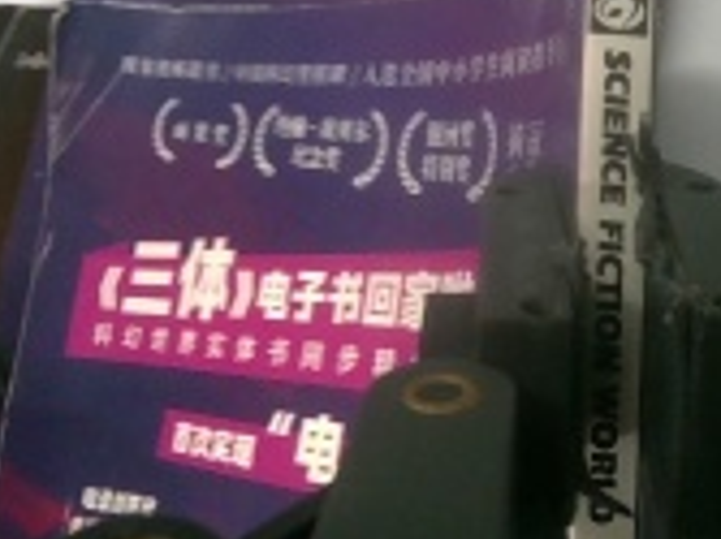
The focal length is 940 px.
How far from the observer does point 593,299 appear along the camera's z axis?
92 millimetres

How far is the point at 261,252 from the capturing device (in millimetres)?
192

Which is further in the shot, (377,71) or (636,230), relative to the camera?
(377,71)

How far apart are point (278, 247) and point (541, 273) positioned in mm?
112

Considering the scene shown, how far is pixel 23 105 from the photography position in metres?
0.305

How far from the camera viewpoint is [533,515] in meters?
0.082

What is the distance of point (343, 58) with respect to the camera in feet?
0.608

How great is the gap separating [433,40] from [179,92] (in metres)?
0.070

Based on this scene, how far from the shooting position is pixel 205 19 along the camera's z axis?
0.218 meters

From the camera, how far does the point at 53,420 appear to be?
0.235m

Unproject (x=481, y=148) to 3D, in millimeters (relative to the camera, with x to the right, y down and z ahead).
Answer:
(21, -21, 160)

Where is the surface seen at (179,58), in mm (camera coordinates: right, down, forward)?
(-41, -49, 220)

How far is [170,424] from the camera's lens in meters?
0.204

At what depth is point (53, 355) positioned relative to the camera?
0.239 metres

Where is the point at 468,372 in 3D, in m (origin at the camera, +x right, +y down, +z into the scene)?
(0.008, 0.008, 0.073)

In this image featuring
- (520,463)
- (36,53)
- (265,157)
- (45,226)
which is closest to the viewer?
(520,463)

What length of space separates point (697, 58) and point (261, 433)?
0.347 ft

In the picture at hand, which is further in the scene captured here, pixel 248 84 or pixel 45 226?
pixel 45 226

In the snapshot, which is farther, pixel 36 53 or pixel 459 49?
pixel 36 53

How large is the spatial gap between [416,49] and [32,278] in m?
0.133

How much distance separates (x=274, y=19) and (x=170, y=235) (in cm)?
5.2

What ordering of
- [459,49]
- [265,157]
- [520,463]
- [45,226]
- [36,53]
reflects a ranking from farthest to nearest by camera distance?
[36,53], [45,226], [265,157], [459,49], [520,463]

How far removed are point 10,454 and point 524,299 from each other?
0.199 meters
